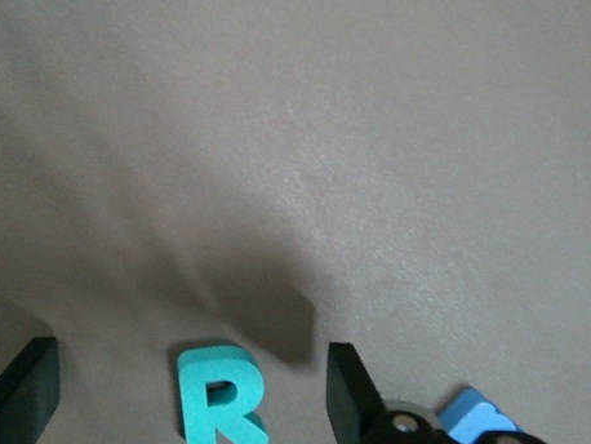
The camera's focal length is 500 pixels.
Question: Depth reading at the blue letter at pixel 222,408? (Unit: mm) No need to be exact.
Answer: 150

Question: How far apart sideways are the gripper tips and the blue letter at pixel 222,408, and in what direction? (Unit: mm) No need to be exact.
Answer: 10 to the right

